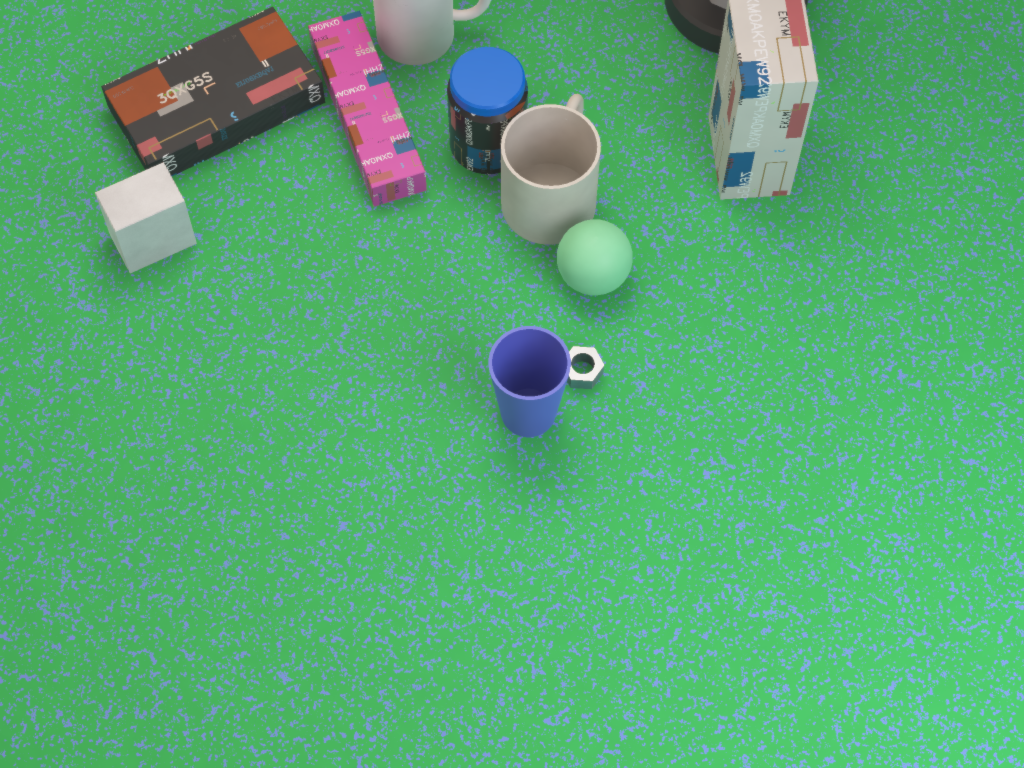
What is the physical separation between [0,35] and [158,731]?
0.706m

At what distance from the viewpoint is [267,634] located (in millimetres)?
1599

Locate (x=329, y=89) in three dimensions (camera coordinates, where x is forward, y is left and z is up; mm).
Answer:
(1819, 170, 274)

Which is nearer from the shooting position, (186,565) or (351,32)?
(186,565)

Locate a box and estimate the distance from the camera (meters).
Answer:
(367, 108), 1.783 meters

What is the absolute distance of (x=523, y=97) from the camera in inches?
67.66

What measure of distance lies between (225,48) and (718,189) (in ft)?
1.553

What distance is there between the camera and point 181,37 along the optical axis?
1.857 metres

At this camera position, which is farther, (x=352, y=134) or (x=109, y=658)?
(x=352, y=134)

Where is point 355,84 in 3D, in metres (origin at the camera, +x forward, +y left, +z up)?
(1.794, 0.144, 0.275)

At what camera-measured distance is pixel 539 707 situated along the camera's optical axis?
1573 millimetres

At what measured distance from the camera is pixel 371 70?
1.801 m

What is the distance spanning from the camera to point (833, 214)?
69.86 inches

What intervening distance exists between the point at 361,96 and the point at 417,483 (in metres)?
0.376

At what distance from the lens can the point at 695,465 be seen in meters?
1.666

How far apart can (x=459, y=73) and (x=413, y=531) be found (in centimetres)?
40.3

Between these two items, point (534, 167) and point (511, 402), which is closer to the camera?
point (511, 402)

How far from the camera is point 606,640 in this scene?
1.598 metres
